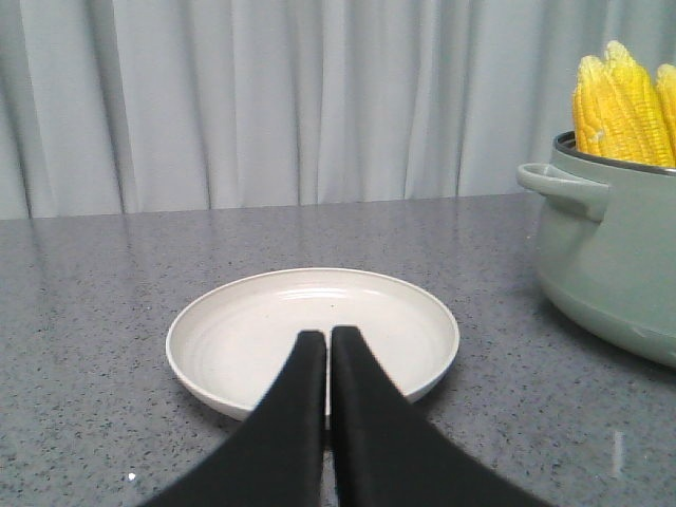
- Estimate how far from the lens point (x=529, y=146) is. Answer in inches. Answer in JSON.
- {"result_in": 31.7}
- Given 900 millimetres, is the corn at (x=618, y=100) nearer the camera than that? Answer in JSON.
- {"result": true}
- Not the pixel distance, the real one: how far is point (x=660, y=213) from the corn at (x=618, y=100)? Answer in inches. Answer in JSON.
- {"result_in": 5.3}
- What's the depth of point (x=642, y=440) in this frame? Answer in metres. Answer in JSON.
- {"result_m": 0.292}
